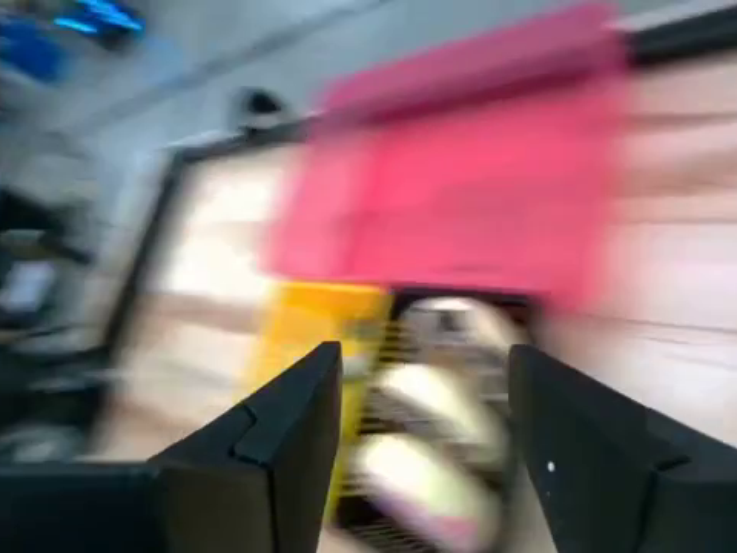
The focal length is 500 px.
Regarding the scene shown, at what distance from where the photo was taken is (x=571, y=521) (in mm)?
77

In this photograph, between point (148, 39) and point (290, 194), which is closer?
point (290, 194)

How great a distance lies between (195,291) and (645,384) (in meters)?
0.499

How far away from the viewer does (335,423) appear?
0.096m

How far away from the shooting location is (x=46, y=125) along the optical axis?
4.750m

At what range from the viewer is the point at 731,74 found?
0.300 metres

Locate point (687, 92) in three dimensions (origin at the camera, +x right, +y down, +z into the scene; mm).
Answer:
(204, -117, 314)

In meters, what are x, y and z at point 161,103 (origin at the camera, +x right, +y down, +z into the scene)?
(-1.382, -1.157, 3.383)

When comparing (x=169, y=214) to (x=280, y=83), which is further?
(x=280, y=83)

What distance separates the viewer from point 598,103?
352mm

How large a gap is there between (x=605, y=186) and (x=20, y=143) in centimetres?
554.3

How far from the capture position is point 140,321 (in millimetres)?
677

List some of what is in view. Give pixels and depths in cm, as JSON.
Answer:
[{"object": "pastries", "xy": [433, 401], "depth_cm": 26.6}]

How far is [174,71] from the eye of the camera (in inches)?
136.08

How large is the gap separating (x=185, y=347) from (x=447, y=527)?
16.72 inches

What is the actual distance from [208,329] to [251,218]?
0.136 metres

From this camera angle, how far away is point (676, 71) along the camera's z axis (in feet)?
1.060

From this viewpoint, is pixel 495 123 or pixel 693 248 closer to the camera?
pixel 693 248
